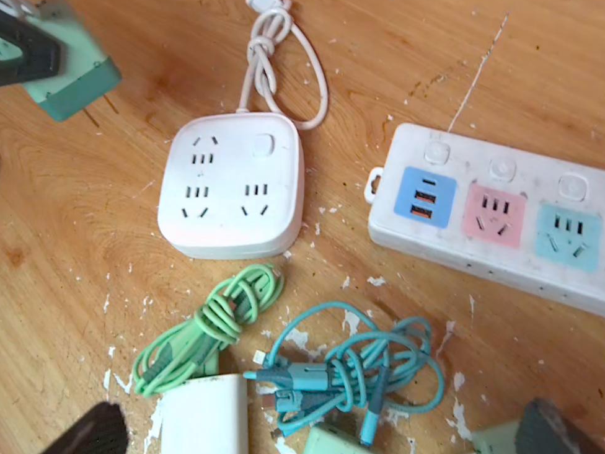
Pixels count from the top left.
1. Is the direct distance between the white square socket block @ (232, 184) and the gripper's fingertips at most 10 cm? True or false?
False
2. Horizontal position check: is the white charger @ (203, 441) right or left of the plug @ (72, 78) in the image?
Right
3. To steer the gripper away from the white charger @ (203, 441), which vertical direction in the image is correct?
Up
